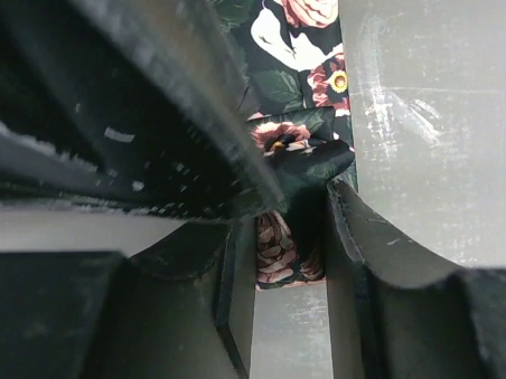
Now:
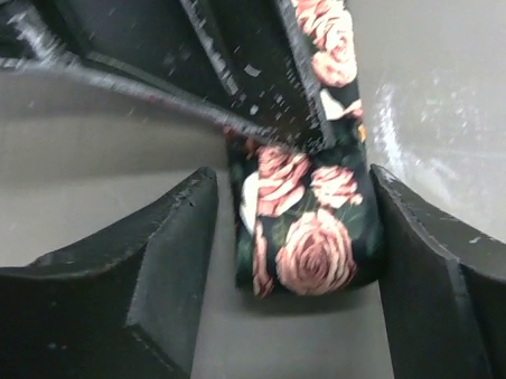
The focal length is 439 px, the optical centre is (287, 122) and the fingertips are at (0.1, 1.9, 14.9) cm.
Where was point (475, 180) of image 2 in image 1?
[457, 118]
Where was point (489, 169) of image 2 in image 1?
[473, 106]
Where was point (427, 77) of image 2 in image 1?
[416, 8]
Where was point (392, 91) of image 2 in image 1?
[378, 26]
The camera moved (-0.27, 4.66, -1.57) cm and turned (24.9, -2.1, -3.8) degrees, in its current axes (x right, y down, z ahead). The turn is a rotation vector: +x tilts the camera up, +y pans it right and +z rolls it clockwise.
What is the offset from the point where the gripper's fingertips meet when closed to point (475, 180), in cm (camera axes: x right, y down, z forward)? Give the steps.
Same point in image 1: (457, 118)
Lens distortion: small
Without the rotation = (457, 118) rotated by (-24.9, 2.1, 3.8) degrees = (488, 337)
Parallax in y = 337 − 180 = 157 px
Pixels from centre = 337 − 122 = 215 px
Depth = (focal length × move down − pixels from centre × move ahead) / parallax = (439 × 4.66 − 215 × (-1.57)) / 157 = (2045.74 − (-337.55)) / 157 = 2383.29 / 157 = 15.2 cm
Right of the camera = (x − centre x) × depth / focal length = (475 − 287) × 15.2 / 439 = 6.5 cm
Down from the camera = (y − centre y) × depth / focal length = (180 − 122) × 15.2 / 439 = 2.0 cm
From the fingertips = (right, down, depth) − fingertips = (6.5, 2.0, 15.2) − (0.1, 1.9, 14.9) = (6.4, 0.1, 0.3) cm
Is that point where the fingertips would close? no
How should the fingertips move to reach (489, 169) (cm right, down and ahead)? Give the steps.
Same point in image 1: (473, 106)
Lens distortion: small
Without the rotation = (473, 106) rotated by (-24.9, 2.1, 3.8) degrees = (505, 323)
Parallax in y = 323 − 169 = 154 px
Pixels from centre = 323 − 122 = 201 px
Depth = (focal length × move down − pixels from centre × move ahead) / parallax = (439 × 4.66 − 201 × (-1.57)) / 154 = (2045.74 − (-315.57)) / 154 = 2361.31 / 154 = 15.3 cm
Right of the camera = (x − centre x) × depth / focal length = (489 − 287) × 15.3 / 439 = 7.0 cm
Down from the camera = (y − centre y) × depth / focal length = (169 − 122) × 15.3 / 439 = 1.6 cm
From the fingertips = (right, down, depth) − fingertips = (7.0, 1.6, 15.3) − (0.1, 1.9, 14.9) = (6.9, -0.3, 0.4) cm
Is that point where the fingertips would close? no
